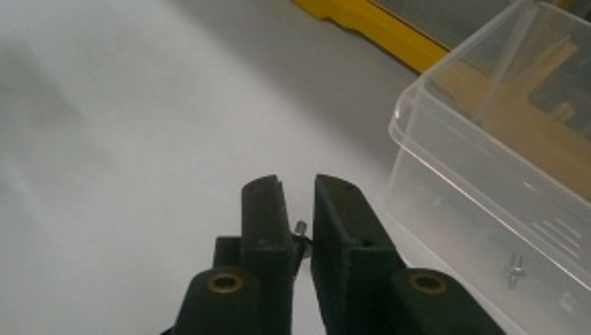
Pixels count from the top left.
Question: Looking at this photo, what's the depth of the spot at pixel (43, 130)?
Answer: It's about 25.8 cm away.

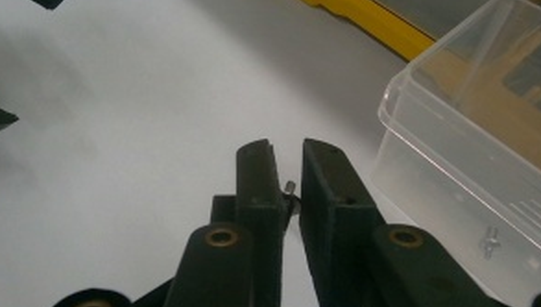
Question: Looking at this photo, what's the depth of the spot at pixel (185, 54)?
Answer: It's about 28.6 cm away.

